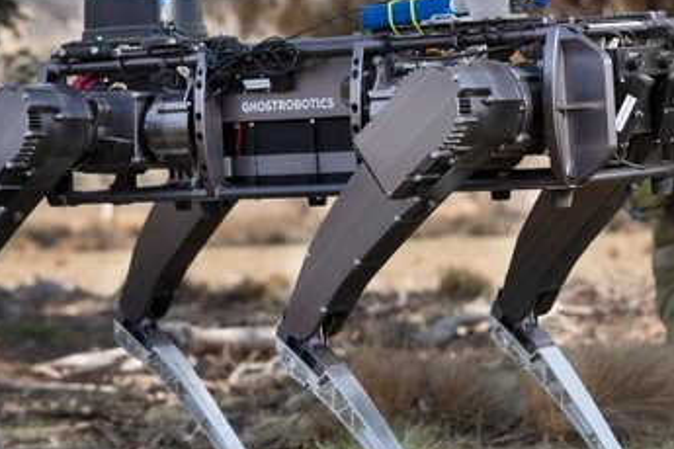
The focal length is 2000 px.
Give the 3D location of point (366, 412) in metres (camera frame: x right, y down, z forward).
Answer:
(0.08, 0.49, 5.21)

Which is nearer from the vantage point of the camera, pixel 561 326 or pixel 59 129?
pixel 59 129

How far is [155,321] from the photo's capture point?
21.4 feet

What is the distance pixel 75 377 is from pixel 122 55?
4.52 m

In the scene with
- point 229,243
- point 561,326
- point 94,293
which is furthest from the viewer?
point 229,243

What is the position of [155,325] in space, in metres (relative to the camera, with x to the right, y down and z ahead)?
(-0.58, 0.32, 6.51)

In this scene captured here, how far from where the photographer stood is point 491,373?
8.06 meters

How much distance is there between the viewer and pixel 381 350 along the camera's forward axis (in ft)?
27.4

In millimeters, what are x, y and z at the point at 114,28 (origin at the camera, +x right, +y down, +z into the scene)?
(-664, -587, 6035)

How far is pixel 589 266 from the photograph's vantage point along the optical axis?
16.1 meters

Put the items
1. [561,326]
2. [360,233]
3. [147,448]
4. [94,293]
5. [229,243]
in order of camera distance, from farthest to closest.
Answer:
[229,243], [94,293], [561,326], [147,448], [360,233]

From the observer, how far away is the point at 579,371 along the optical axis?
24.6 feet

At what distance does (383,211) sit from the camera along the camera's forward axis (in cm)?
510

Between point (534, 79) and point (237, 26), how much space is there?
22861 mm

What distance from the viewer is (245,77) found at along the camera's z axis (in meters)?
5.51

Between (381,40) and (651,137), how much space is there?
786 mm

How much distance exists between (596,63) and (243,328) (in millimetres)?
6126

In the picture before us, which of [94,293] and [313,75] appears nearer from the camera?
[313,75]

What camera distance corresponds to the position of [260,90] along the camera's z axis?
18.0 feet

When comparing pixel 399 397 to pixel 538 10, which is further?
pixel 399 397

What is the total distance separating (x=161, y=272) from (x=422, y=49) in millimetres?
1524

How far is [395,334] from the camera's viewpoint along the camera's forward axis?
10670 mm

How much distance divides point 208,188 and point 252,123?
8.5 inches
